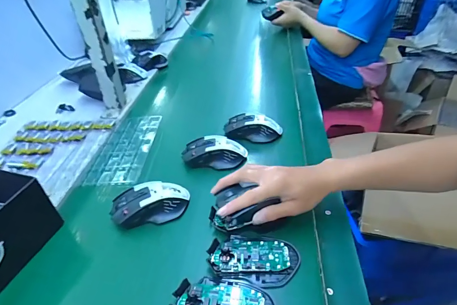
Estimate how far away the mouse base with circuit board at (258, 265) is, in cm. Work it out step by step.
Endpoints: (206, 252), (299, 266)
Actual size: about 12.3 cm
Size in the image = sqrt((299 - 206)^2 + (266 - 252)^2) = 94 px
Focal length: about 300 px
Distance from the camera = focal length * actual size / size in the image = 300 * 12.3 / 94 = 39.3 cm
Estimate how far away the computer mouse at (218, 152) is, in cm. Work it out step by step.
Endpoints: (182, 151), (247, 157)
Actual size: about 12.0 cm
Size in the image = sqrt((247 - 182)^2 + (157 - 151)^2) = 65 px
Distance from the camera = focal length * actual size / size in the image = 300 * 12.0 / 65 = 55.4 cm
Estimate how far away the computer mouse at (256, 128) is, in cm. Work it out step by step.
Endpoints: (223, 126), (282, 132)
Actual size: about 12.1 cm
Size in the image = sqrt((282 - 223)^2 + (132 - 126)^2) = 59 px
Distance from the camera = focal length * actual size / size in the image = 300 * 12.1 / 59 = 61.5 cm
